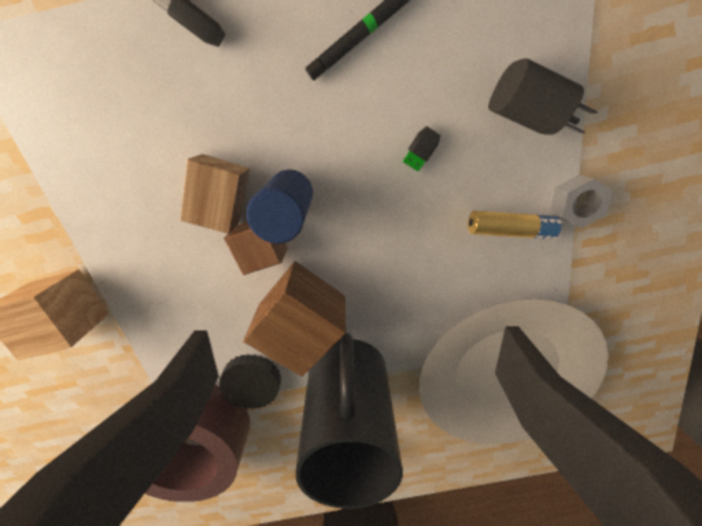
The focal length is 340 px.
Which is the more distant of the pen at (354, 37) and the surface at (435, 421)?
the surface at (435, 421)
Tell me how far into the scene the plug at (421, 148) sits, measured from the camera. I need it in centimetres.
approx. 24 centimetres
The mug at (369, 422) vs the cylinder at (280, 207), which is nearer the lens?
the cylinder
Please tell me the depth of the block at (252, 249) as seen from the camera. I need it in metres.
approx. 0.24 metres
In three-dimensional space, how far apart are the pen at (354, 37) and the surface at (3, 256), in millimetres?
approx. 320 millimetres
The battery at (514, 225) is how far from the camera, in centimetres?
approx. 25 centimetres
